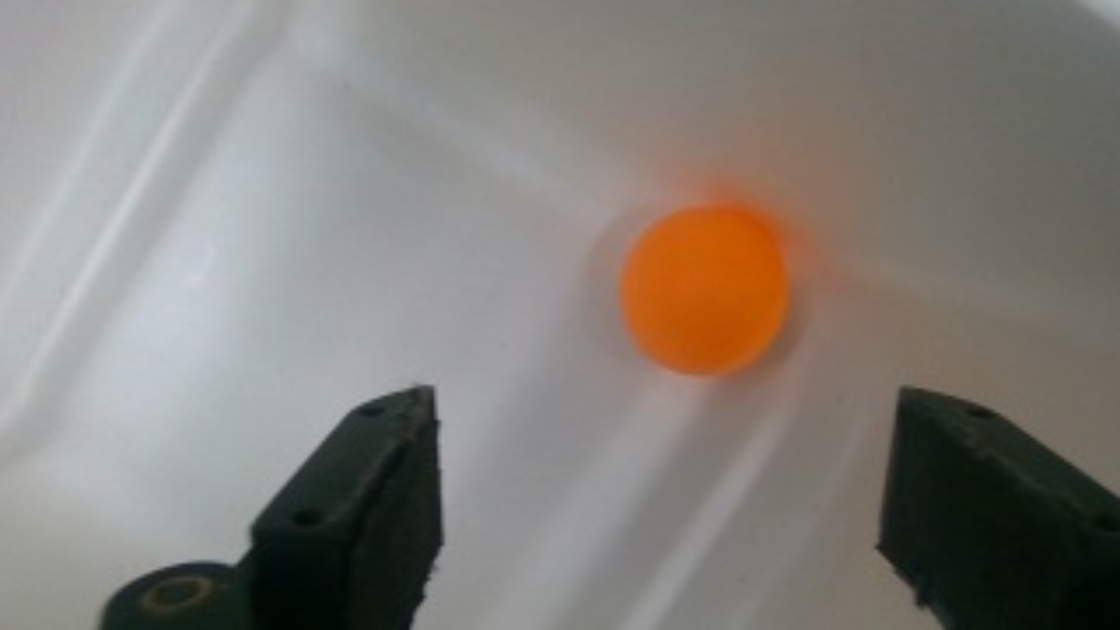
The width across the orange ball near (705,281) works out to 0.04m.
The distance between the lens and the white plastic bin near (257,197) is 0.21m.
